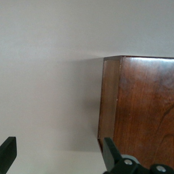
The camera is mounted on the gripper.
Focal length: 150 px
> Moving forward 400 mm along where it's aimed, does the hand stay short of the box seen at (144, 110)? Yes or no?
No
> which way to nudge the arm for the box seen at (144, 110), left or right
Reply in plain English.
Right, no doubt.
